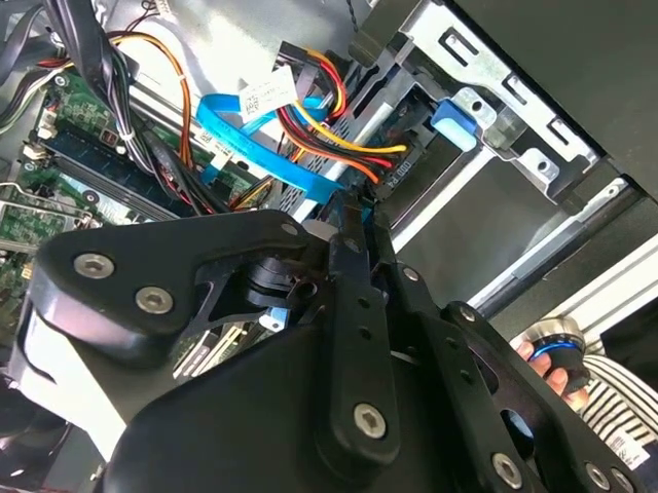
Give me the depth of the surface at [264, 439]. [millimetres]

The depth is 61 mm.

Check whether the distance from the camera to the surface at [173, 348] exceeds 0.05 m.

yes

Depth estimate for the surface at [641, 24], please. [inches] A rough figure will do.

It's 4 in away.

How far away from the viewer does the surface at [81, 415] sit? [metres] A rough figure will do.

I'd estimate 0.07 m.

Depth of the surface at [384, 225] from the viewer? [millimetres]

I'd estimate 149 mm.

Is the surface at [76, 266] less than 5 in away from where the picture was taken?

yes

